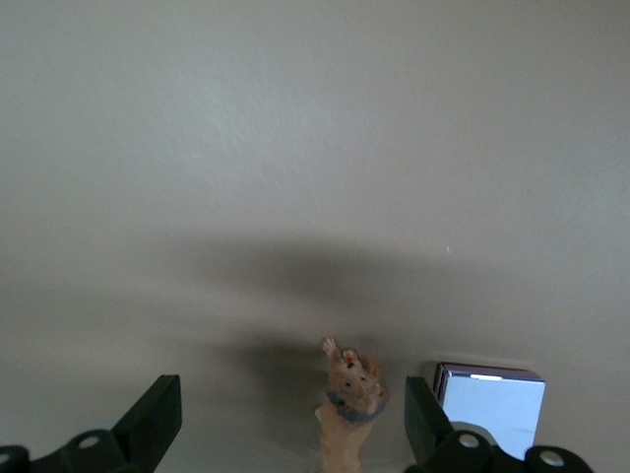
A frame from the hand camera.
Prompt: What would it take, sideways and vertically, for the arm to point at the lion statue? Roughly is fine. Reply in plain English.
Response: Before approaching the lion statue, the arm must first move 3 cm right and 3 cm down.

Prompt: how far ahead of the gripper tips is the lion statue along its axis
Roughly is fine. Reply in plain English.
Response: For the fingertips to be even with the lion statue, the arm must advance 3 cm.

